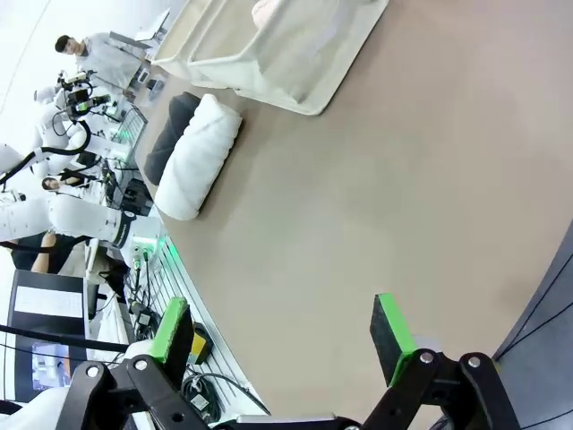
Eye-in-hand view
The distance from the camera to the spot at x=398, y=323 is 112 millimeters.
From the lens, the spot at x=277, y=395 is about 337 millimeters away.
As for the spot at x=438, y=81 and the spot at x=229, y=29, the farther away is the spot at x=229, y=29.
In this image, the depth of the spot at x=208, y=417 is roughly 580 millimeters.
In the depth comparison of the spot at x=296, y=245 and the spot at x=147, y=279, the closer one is the spot at x=296, y=245.
